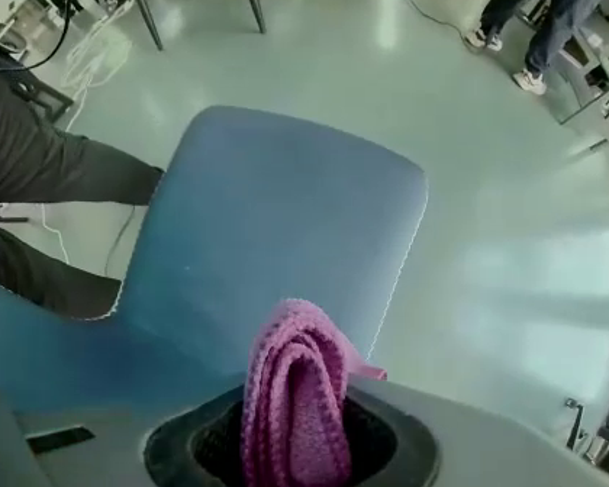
camera range to pixel [121, 251]: 71.0 cm
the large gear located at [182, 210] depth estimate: Not in this picture
the blue chair located at [264, 242] depth from viewpoint: 28.0 cm
